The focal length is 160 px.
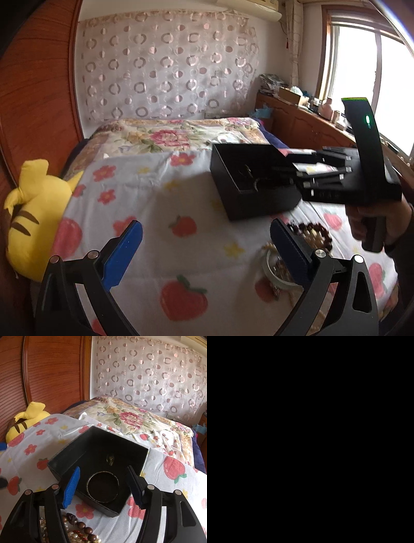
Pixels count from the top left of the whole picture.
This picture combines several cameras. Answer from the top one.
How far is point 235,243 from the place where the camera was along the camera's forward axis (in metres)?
0.188

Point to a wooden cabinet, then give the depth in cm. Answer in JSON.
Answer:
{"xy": [310, 129], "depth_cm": 129.3}

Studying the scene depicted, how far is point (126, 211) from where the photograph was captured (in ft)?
0.698

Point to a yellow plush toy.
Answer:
(33, 209)

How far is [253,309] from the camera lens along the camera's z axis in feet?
0.393

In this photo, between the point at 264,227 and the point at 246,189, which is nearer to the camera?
the point at 264,227

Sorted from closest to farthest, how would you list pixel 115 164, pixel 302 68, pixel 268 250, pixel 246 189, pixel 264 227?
pixel 268 250 < pixel 264 227 < pixel 246 189 < pixel 115 164 < pixel 302 68

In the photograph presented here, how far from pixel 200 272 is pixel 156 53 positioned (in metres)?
2.047

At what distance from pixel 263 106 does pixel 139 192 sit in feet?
6.950

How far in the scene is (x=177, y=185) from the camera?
26.8cm

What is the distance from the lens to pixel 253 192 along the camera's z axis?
0.600ft

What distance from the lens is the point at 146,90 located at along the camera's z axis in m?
1.641

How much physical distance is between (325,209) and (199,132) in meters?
1.011

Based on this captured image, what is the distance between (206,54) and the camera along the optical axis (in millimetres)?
1532

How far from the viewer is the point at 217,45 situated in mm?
1472

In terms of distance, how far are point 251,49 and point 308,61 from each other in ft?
2.591

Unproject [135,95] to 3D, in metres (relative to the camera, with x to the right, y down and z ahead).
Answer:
(-0.871, -0.974, 1.634)

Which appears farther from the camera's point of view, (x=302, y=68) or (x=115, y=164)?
(x=302, y=68)

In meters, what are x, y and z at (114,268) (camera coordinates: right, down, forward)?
(-0.049, 0.049, 0.063)
